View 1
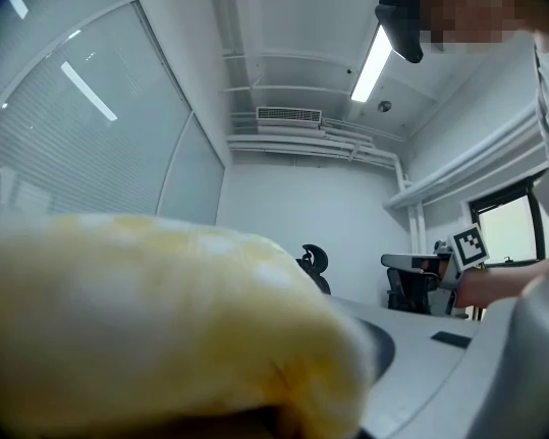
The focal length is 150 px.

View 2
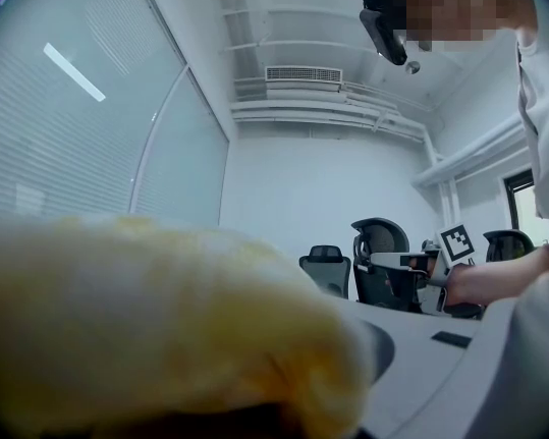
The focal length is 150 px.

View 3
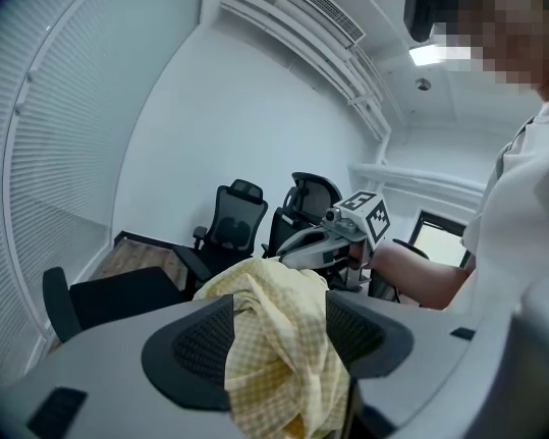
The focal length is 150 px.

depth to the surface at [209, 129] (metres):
1.4
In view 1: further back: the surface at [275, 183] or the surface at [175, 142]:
surface at [275, 183]
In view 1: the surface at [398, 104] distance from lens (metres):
1.7
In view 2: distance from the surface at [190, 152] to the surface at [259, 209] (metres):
1.0
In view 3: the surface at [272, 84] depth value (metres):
1.5
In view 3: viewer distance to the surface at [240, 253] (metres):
1.5
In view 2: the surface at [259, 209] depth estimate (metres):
1.9
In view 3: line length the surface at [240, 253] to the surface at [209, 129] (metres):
1.3
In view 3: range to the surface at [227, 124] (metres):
1.5
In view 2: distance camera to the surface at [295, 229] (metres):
1.9
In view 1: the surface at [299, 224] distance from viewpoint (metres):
2.3
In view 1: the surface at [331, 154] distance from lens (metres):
2.3
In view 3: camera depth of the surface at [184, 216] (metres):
1.6
